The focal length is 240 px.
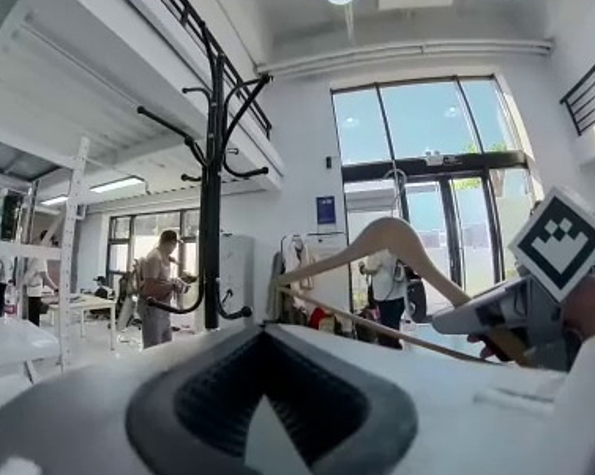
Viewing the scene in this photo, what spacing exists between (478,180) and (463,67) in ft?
7.001

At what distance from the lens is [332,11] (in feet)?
10.664

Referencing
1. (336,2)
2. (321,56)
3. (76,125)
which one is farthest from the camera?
(321,56)

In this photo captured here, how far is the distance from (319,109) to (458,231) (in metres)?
3.076

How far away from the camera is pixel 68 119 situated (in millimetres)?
1601

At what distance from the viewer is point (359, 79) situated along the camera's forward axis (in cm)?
380.5

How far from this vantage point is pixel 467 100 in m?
3.556

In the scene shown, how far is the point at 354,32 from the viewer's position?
3.407m

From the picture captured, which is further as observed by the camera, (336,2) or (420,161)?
(420,161)

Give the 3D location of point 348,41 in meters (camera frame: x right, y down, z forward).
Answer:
(1.056, -3.507, 3.506)

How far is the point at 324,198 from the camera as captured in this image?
375.5 centimetres

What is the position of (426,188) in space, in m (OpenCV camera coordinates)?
(2.122, -0.743, 3.677)

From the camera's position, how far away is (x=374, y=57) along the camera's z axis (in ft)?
11.086

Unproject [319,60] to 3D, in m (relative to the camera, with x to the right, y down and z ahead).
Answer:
(0.485, -3.057, 3.514)

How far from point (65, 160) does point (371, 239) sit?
1211mm

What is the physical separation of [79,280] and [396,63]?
764.0 cm

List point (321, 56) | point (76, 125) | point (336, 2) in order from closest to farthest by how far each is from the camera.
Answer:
point (76, 125) → point (336, 2) → point (321, 56)

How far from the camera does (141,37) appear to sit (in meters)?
0.931

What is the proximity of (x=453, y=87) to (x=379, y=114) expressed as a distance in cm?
163.7

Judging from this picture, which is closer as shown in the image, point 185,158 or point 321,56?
point 185,158

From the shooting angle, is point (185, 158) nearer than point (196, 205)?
Yes

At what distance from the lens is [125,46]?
869mm

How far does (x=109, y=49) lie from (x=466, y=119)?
5029 mm
